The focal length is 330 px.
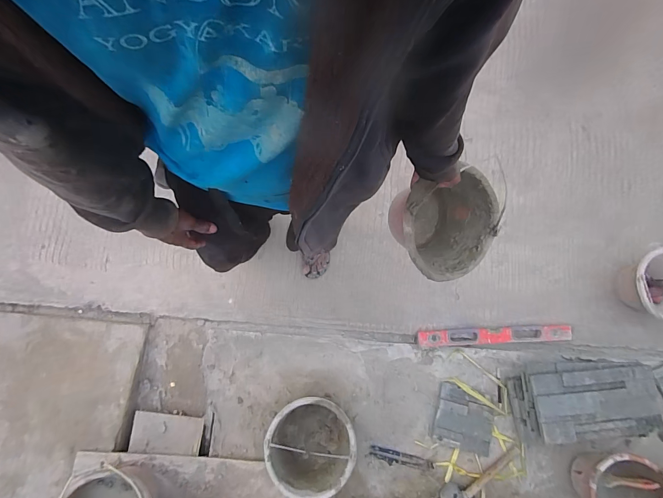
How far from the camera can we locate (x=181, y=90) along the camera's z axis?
0.868 feet

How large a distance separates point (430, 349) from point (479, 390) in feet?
0.716

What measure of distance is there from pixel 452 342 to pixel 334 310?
1.455ft

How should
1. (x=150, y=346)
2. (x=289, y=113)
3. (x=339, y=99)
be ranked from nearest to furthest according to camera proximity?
(x=339, y=99)
(x=289, y=113)
(x=150, y=346)

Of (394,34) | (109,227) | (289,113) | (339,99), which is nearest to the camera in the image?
(394,34)

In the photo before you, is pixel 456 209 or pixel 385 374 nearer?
pixel 456 209

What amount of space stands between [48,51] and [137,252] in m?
1.187

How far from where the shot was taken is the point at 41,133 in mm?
314

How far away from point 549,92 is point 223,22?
5.231ft

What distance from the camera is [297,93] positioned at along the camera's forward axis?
260 millimetres

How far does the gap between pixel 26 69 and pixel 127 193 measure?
212 millimetres

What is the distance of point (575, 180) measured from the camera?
130.8 centimetres

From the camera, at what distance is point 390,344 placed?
48.75 inches

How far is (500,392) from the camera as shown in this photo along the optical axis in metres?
1.211

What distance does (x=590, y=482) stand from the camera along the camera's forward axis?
3.360 feet

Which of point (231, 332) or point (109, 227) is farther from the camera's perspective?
point (231, 332)

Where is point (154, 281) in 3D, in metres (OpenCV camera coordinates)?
(-0.673, 0.123, 1.269)

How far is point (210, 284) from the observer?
4.197 feet

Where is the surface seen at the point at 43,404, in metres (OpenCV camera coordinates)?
(-0.977, 0.527, 1.145)

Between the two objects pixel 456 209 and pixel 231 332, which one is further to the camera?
pixel 231 332

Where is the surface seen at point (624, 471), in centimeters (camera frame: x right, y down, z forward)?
(93.6, 71.0, 109.1)

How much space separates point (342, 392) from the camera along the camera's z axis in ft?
4.003

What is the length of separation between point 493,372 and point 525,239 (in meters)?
0.510
